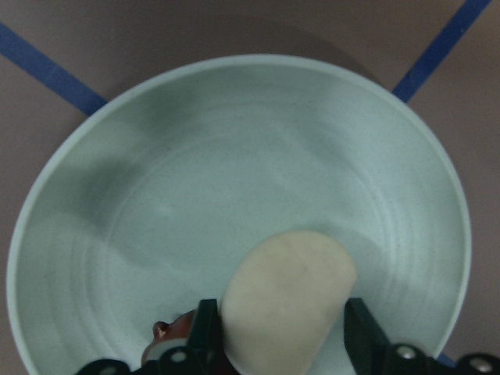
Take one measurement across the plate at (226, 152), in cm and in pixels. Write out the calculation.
Actual size: about 18.0 cm
Opposite edges: (17, 222), (464, 198)
Size in the image = sqrt((464 - 17)^2 + (222 - 198)^2) = 448 px
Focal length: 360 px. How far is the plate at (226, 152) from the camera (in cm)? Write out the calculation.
Depth = focal length * actual size / size in the image = 360 * 18.0 / 448 = 14.5 cm
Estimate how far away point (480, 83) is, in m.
0.174
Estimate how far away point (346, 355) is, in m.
0.197
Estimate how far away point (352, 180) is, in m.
0.173
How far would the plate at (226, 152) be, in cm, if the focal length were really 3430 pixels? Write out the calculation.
Depth = focal length * actual size / size in the image = 3430 * 18.0 / 448 = 137.8 cm
